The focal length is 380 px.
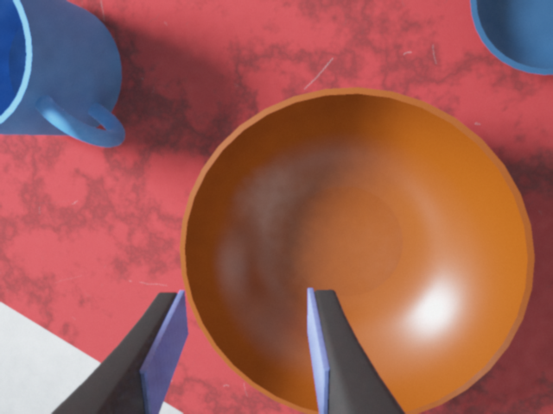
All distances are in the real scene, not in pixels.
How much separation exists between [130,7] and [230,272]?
190 millimetres

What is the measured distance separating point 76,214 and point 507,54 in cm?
30.2

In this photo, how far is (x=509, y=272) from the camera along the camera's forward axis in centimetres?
19.9

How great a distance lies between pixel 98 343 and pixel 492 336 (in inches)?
11.05

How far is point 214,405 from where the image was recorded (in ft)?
0.975

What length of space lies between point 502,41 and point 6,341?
1.602 meters

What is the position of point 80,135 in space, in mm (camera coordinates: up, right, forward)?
(39, -107, 211)

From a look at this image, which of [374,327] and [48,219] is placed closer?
[374,327]

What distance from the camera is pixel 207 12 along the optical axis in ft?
0.813

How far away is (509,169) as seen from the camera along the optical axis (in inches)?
9.03

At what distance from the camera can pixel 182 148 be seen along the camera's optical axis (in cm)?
26.7

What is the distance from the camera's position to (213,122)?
0.851 feet

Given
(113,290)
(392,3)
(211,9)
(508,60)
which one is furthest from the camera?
(113,290)

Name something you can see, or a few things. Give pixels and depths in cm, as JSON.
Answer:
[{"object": "mug", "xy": [58, 72], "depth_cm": 21.1}, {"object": "bowl", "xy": [362, 235], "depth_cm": 24.9}]

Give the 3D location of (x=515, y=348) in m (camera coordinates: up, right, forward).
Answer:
(-0.091, 0.153, 0.246)

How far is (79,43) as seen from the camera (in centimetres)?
22.5

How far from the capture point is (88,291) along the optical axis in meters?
0.302

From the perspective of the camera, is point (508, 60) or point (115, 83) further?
point (115, 83)
